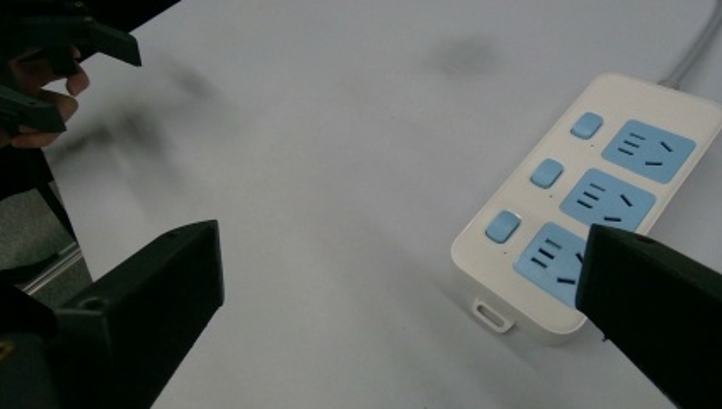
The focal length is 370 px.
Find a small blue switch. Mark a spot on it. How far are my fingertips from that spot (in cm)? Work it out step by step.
Where the fingertips would meet: at (389, 232), depth ≈ 11.2 cm
Small blue switch: at (504, 224), depth ≈ 19.1 cm
Forward = object depth − fingertip depth = 19.1 − 11.2 = 7.9 cm
Right of the fingertips ≈ 6.6 cm
Down from the fingertips ≈ 0.1 cm
Distance = √(forward² + right² + down²) = √(7.9² + 6.6² + 0.1²) = 10.3 cm
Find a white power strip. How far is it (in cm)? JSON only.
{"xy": [603, 172], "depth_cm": 19.7}
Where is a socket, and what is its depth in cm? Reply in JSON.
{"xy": [608, 201], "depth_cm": 18.8}
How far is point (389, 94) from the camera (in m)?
0.308
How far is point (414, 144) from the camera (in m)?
0.273
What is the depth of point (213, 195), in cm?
30.3
